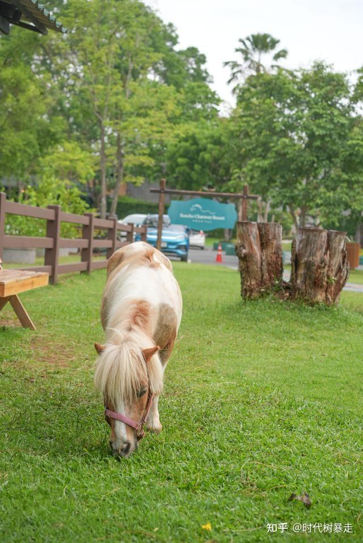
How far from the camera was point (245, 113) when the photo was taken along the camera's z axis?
25203mm

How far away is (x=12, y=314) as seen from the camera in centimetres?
763

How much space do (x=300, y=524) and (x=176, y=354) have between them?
11.9 ft

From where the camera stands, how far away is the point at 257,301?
8445 millimetres

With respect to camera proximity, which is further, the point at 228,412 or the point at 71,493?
the point at 228,412

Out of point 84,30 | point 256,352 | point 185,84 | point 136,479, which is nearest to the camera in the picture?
point 136,479

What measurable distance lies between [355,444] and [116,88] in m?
21.7

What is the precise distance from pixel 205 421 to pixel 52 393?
1.27 metres

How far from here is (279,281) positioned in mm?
8570

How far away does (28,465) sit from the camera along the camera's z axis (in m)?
3.15

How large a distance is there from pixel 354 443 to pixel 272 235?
16.7 ft

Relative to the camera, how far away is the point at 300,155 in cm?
2167

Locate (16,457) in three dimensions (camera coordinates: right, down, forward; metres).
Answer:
(-0.91, 1.03, 3.26)

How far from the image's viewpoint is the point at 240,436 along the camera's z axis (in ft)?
12.3

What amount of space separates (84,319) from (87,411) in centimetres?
354

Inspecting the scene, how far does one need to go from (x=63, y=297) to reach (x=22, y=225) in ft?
23.3

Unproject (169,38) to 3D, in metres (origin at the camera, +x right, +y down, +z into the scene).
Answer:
(-0.84, -16.84, 42.50)

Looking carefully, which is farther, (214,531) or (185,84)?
(185,84)

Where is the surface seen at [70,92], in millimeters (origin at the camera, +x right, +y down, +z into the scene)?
(-5764, -9255, 30469)

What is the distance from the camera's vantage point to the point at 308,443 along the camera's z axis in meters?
3.67

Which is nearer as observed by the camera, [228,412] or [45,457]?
[45,457]

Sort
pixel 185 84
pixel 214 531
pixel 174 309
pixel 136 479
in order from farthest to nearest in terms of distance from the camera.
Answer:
1. pixel 185 84
2. pixel 174 309
3. pixel 136 479
4. pixel 214 531

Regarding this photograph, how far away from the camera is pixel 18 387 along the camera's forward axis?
4.66 m
